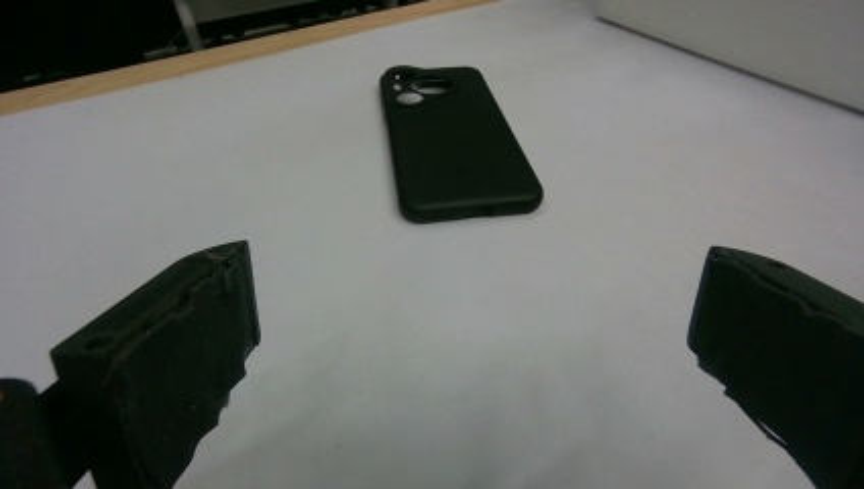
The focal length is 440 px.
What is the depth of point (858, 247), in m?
0.222
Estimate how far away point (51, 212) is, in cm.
23.3
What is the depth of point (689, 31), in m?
0.377
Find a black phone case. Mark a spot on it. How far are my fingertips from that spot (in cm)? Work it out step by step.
Where the fingertips would meet: pixel (469, 274), depth ≈ 11.4 cm
Black phone case: pixel (463, 172), depth ≈ 24.5 cm
Forward = object depth - fingertip depth = 24.5 - 11.4 = 13.1 cm
Right of the fingertips ≈ 0.8 cm
Down from the fingertips ≈ -4.8 cm
Total distance = √(forward² + right² + down²) = √(13.1² + 0.8² + (-4.8)²) = 14.0 cm
